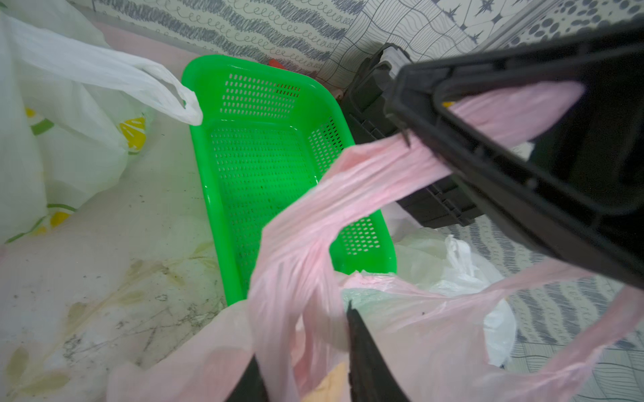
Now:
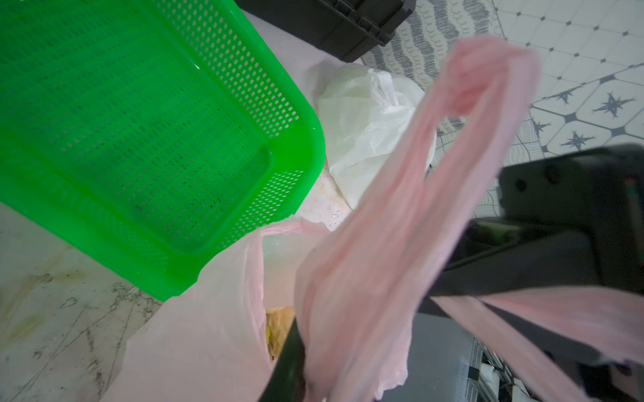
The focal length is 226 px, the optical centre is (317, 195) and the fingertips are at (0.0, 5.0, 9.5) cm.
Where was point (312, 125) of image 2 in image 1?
[389, 255]
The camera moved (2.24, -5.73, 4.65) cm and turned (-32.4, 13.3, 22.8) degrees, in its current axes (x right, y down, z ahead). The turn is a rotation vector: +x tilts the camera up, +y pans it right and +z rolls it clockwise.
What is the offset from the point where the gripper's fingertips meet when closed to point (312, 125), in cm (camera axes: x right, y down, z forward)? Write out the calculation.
Same point in image 1: (389, 255)
Lens distortion: small, but non-square pixels can throw off triangulation
Estimated depth ~ 31.8 cm
Right of the camera ~ -0.8 cm
Down from the camera ~ -9.3 cm
From the fingertips = (right, down, depth) - fingertips = (-0.8, -9.3, 31.8) - (0.0, 5.0, 9.5) = (-0.8, -14.3, 22.3) cm
Between the fingers? no
